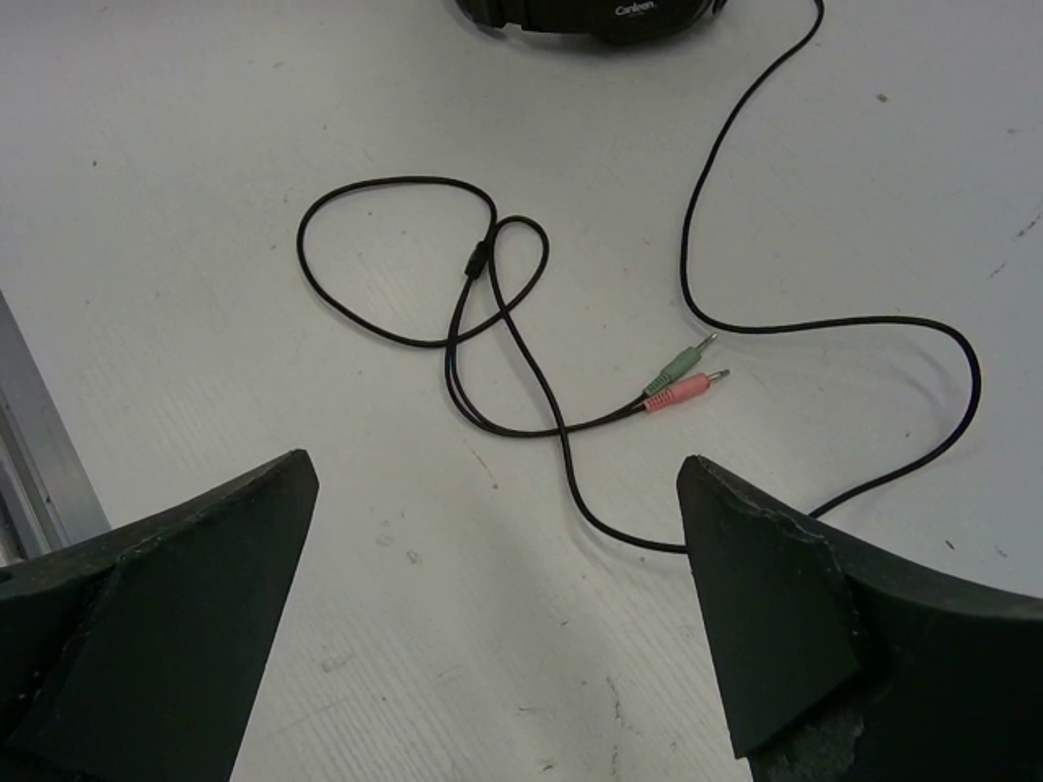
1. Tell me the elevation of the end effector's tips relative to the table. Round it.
14 cm
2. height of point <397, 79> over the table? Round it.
0 cm
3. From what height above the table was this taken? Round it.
28 cm
